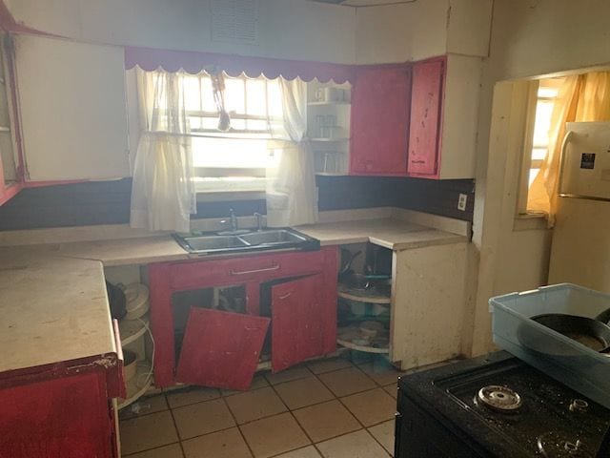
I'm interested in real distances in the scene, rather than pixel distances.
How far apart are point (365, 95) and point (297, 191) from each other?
765mm

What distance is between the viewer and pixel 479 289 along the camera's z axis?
2.80 meters

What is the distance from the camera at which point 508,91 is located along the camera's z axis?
8.50 feet

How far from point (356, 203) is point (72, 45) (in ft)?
6.87

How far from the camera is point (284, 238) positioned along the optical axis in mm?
2939

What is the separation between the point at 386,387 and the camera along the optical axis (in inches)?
102

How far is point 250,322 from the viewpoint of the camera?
244 cm

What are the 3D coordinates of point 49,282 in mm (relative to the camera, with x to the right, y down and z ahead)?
(-1065, 224, 1826)

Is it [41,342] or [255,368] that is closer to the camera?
[41,342]

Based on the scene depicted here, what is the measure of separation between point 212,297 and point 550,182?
2.40m

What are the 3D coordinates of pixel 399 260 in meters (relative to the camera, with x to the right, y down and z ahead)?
(0.56, 0.19, 2.60)

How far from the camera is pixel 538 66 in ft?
7.50

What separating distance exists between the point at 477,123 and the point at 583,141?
2.26 feet

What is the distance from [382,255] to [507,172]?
37.7 inches

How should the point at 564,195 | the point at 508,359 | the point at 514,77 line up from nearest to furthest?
the point at 508,359 → the point at 514,77 → the point at 564,195

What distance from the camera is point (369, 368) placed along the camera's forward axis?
110 inches

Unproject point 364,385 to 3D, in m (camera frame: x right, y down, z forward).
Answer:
(0.36, 0.93, 2.63)

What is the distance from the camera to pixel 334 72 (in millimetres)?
2793

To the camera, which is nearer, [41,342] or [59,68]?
[41,342]

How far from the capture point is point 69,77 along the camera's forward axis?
6.66 ft

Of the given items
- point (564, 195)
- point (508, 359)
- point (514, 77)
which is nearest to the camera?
point (508, 359)

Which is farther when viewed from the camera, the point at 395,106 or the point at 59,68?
the point at 395,106

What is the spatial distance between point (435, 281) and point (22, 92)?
240 cm
